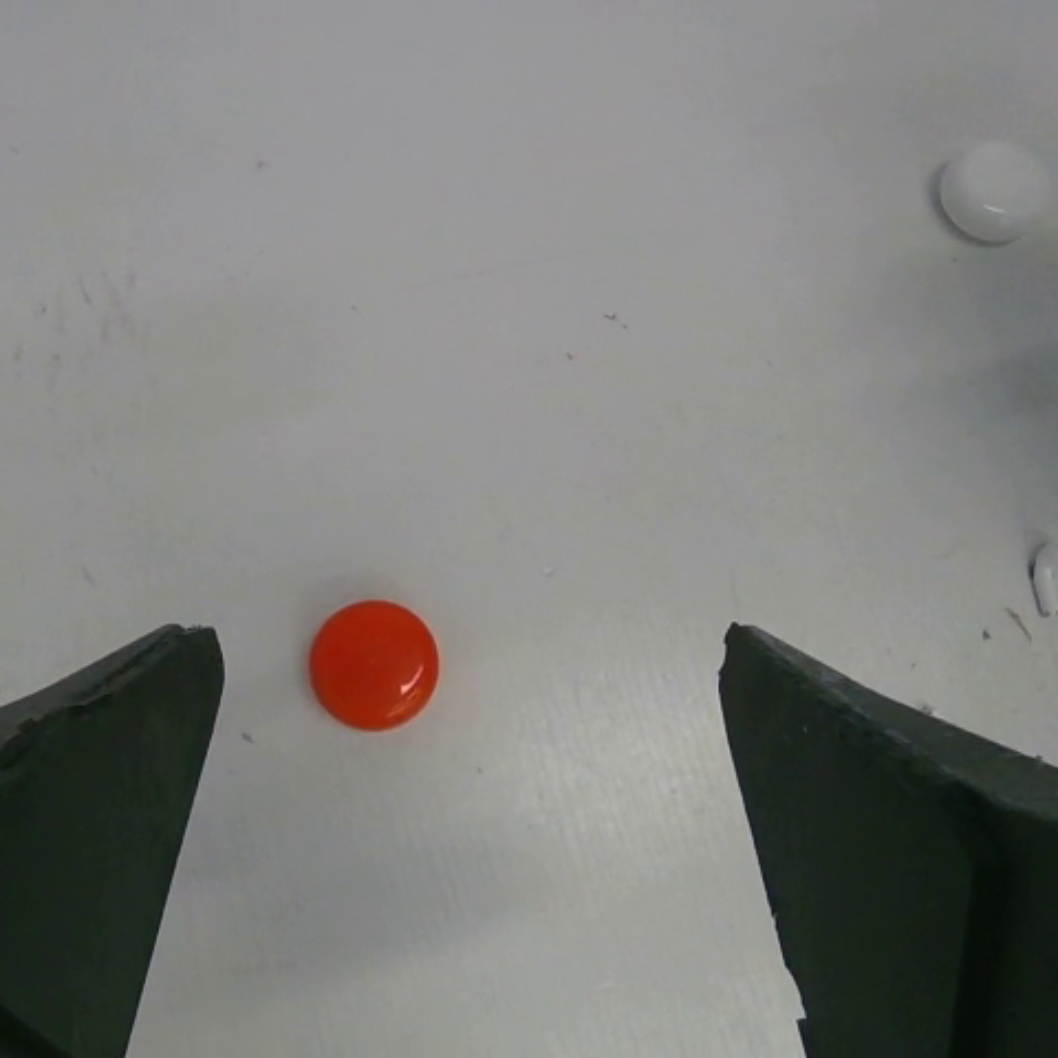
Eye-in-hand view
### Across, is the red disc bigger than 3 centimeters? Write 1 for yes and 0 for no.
1

